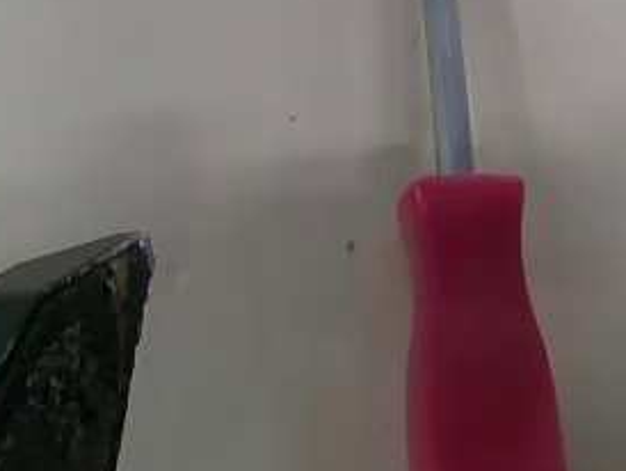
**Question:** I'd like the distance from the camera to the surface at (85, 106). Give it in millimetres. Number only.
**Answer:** 140

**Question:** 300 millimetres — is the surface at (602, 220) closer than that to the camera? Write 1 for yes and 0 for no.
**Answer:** 1

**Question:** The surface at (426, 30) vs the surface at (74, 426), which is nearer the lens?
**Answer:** surface at (74, 426)

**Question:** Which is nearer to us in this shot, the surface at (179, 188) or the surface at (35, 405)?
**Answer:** surface at (35, 405)

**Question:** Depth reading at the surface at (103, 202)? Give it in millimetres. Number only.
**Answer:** 135

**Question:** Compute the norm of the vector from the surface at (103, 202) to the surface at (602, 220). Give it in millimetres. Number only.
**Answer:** 75

